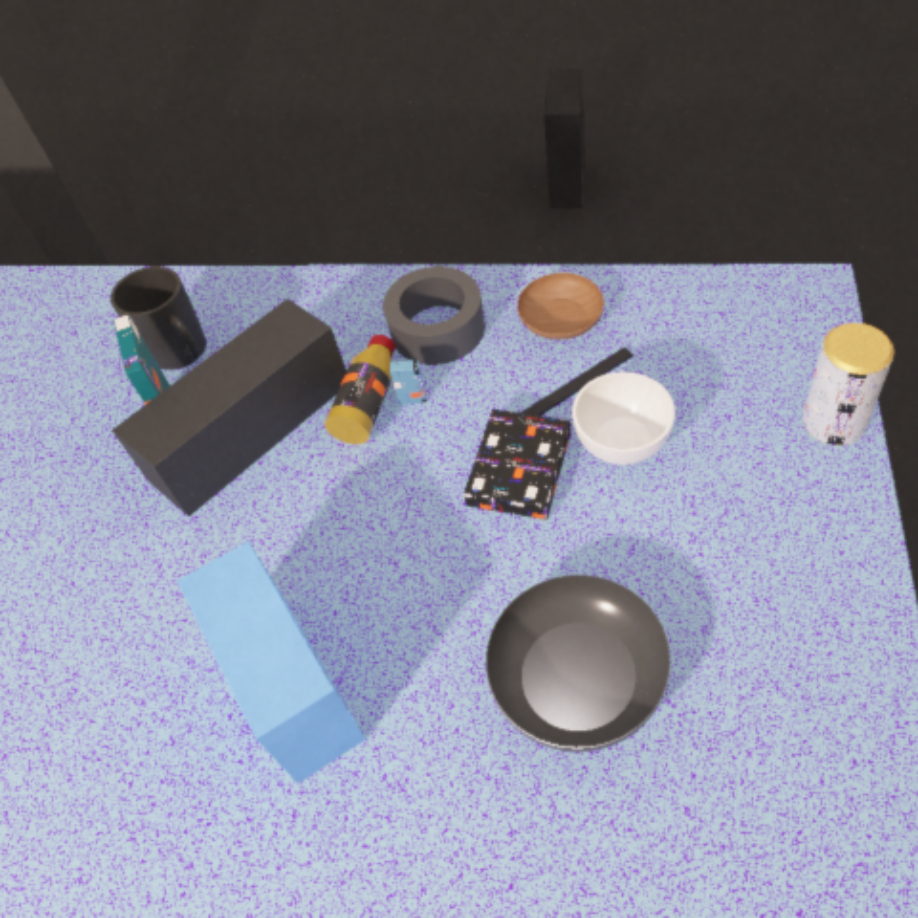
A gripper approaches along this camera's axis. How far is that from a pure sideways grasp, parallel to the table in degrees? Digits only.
53
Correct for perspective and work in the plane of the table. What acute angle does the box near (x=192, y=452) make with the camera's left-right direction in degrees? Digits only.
47
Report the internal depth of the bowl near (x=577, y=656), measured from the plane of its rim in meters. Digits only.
0.04
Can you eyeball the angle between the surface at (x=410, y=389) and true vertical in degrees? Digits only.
0
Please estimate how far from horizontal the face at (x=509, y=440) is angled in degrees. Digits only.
0
